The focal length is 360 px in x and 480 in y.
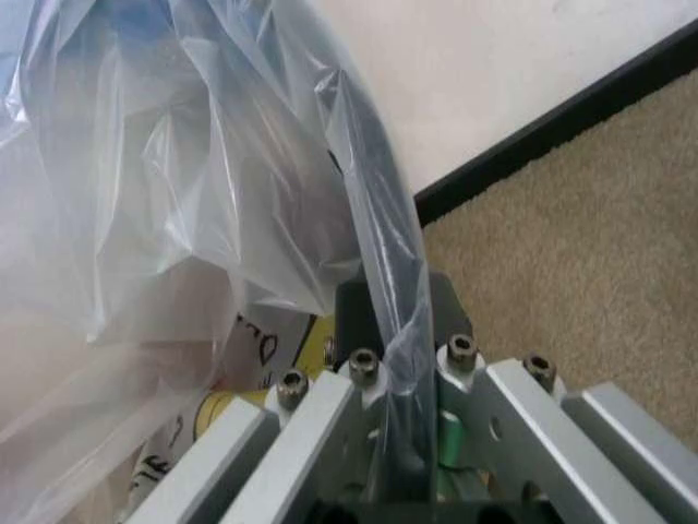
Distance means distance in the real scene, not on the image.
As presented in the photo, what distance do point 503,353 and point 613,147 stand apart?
0.812ft

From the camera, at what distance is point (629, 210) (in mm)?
410

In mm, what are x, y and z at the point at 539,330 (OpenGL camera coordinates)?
(225, -57, -408)

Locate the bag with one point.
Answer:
[217,197]

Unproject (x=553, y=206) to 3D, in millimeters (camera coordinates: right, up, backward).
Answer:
(270, 56, -456)

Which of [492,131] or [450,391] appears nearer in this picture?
[450,391]

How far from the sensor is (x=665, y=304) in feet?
1.174

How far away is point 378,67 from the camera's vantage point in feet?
1.292

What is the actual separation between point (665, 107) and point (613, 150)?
0.070m

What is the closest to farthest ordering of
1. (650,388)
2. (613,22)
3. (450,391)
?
(450,391) → (650,388) → (613,22)

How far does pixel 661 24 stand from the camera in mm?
409

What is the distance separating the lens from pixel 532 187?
0.480 m

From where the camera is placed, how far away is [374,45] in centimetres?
37.9

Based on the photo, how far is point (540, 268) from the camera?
435mm

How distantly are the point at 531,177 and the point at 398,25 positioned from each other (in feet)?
0.827

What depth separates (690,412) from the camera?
318mm

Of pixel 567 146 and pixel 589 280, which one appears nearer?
pixel 589 280
